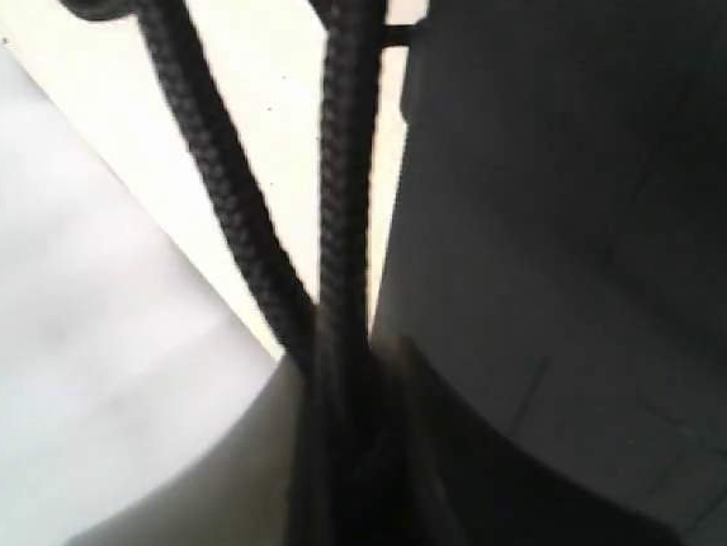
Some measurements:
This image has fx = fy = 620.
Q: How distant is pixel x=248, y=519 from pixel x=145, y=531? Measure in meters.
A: 0.009 m
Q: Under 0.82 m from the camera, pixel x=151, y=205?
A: yes
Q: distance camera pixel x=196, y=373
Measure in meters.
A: 0.461 m
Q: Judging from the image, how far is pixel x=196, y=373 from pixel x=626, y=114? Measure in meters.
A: 0.388 m
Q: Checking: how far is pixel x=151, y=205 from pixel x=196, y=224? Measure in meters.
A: 0.064 m
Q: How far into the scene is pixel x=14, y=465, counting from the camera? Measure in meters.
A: 0.401 m
